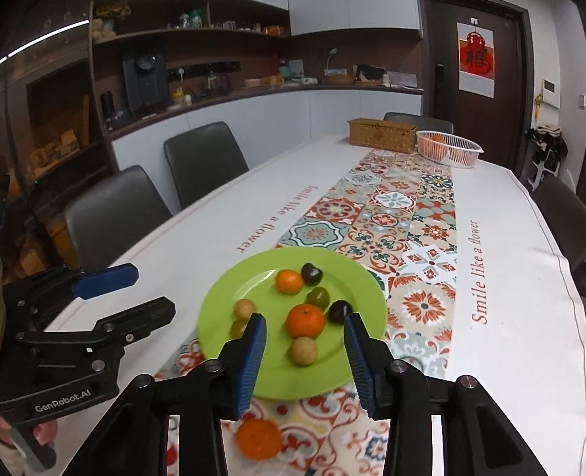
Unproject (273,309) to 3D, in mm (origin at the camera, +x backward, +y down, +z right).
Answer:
(-290, 87, -25)

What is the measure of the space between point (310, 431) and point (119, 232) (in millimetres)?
846

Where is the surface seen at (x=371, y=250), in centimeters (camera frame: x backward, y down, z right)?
(-37.1, 1.8, 12.3)

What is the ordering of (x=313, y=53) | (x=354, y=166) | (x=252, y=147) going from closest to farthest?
1. (x=354, y=166)
2. (x=252, y=147)
3. (x=313, y=53)

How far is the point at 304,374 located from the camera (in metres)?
0.21

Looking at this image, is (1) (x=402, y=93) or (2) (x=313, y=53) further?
(2) (x=313, y=53)

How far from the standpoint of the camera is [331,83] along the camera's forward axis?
5.676 feet

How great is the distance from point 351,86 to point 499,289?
6.028 ft

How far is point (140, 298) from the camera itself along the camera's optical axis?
0.33 metres

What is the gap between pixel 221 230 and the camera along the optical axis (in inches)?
18.41

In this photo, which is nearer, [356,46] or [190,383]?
[190,383]

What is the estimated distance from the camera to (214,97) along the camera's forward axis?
1385mm

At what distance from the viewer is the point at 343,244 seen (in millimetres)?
391

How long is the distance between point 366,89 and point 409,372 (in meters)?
1.93

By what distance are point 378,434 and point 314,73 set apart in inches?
94.43

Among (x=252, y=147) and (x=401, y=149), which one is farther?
(x=252, y=147)

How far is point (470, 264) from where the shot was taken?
315 millimetres

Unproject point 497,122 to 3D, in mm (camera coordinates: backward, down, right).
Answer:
(-1383, -1042, 1730)

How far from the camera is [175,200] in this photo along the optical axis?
102.7 cm

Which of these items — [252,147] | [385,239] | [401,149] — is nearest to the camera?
[385,239]

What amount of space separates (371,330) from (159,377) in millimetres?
248

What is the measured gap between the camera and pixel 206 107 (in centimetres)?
104.6

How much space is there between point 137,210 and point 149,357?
680mm
